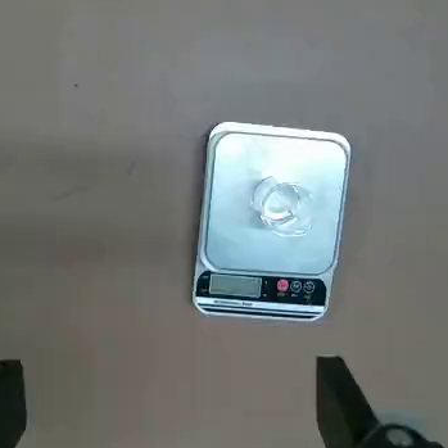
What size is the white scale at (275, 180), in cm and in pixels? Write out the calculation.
Physical span ≈ 20.2 cm
Opposite edges: (262, 316), (281, 127)
Span in pixels = √((281 - 262)² + (316 - 127)²) = 190 px
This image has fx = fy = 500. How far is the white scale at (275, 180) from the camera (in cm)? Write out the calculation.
Distance = focal length × physical span / span in pixels = 500 × 20.2 / 190 = 53.2 cm
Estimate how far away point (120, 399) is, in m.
0.550
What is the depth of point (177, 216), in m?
0.526
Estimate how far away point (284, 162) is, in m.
0.495
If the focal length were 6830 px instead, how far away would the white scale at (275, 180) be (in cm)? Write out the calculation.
Distance = focal length × physical span / span in pixels = 6830 × 20.2 / 190 = 726.1 cm
